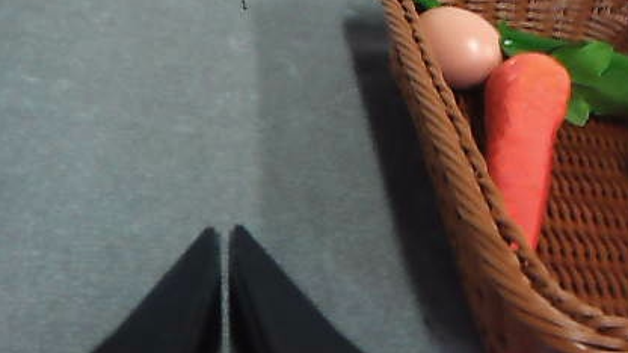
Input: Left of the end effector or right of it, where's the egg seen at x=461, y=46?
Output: Right
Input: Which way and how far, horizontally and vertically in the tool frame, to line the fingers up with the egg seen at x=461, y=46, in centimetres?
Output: 12.7 centimetres to the right; 4.3 centimetres down
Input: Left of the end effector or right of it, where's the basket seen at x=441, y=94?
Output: Right
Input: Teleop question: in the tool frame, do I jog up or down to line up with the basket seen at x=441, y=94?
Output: Down
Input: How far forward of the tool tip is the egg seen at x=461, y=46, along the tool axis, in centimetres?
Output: 25.3 centimetres
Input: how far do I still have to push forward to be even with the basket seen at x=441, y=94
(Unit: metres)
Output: 0.163 metres
